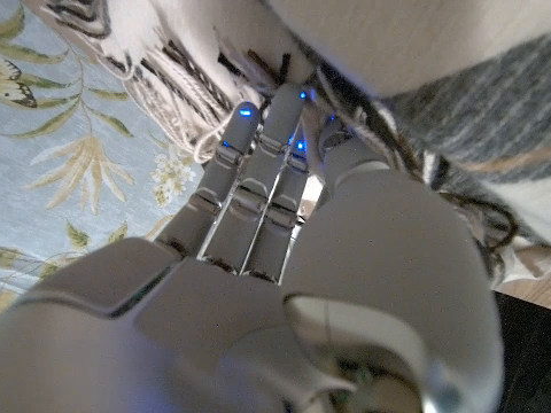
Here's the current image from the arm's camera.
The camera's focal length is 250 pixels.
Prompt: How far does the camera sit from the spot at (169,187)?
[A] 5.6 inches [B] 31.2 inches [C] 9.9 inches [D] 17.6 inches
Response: [D] 17.6 inches

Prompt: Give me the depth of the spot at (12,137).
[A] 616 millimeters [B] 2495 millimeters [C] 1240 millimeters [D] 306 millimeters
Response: [D] 306 millimeters

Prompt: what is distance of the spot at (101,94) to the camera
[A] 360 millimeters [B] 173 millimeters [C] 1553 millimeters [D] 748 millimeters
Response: [A] 360 millimeters

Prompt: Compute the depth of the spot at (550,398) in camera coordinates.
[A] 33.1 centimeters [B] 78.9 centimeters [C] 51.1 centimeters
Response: [B] 78.9 centimeters

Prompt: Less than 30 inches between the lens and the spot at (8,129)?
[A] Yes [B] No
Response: [A] Yes

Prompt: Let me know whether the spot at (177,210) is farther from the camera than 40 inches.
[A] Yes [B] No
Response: [B] No

